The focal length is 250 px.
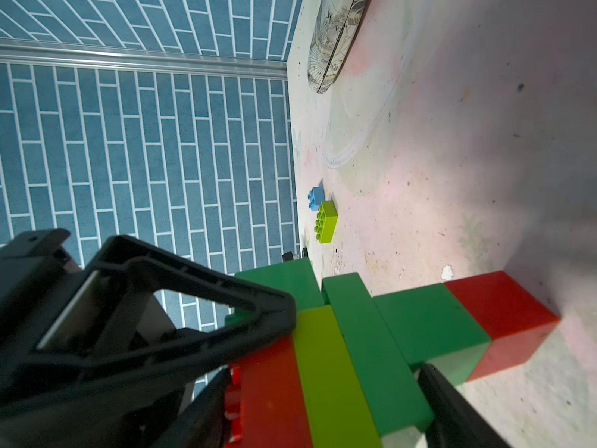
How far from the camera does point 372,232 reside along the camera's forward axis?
0.881 feet

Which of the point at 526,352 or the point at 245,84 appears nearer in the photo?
the point at 526,352

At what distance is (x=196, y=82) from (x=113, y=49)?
186 mm

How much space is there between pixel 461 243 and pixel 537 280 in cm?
4.6

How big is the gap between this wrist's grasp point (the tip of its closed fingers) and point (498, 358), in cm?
7.8

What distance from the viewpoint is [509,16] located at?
11.5 centimetres

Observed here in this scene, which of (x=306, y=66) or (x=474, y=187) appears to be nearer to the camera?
(x=474, y=187)

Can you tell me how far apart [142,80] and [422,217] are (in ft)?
2.637

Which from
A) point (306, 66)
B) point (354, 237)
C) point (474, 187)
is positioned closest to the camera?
point (474, 187)

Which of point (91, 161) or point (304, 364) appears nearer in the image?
point (304, 364)

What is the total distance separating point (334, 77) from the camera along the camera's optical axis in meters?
0.331

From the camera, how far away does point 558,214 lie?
98 millimetres

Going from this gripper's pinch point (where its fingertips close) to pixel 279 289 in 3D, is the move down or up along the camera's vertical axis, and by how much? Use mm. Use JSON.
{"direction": "up", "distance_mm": 26}

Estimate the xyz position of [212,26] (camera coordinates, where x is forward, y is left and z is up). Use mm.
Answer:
(603, 190, 417)

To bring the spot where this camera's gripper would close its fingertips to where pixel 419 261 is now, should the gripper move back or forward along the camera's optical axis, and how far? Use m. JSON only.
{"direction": "forward", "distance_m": 0.098}

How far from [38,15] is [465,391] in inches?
35.79

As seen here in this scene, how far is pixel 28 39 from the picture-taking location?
2.119 feet

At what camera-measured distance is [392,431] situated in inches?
2.62

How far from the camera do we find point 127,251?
0.118 meters

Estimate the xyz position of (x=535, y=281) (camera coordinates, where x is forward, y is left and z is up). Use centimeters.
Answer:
(10.8, -11.2, -2.5)

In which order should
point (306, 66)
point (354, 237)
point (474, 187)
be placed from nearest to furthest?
point (474, 187), point (354, 237), point (306, 66)

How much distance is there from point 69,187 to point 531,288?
901 mm

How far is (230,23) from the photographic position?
0.595 m

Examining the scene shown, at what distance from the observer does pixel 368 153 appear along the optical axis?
26.8cm

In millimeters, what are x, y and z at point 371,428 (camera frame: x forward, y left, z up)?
(67, -20, -53)

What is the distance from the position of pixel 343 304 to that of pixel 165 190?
0.740m

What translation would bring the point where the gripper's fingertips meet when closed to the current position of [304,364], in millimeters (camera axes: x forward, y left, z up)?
(-11, 8, 10)
